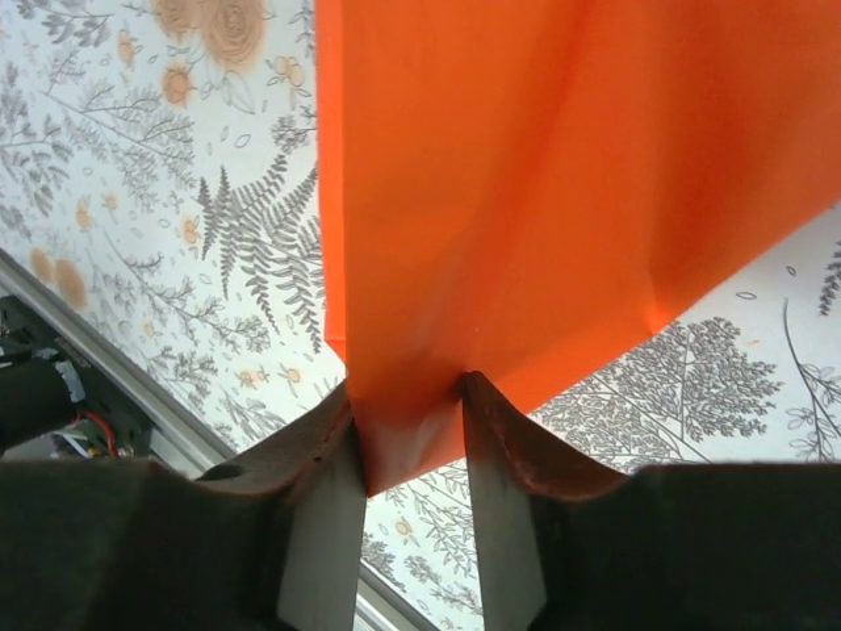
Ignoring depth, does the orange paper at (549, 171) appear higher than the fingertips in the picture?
yes
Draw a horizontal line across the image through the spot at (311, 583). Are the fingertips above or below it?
above
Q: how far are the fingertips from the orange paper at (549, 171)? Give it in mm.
around 75 mm
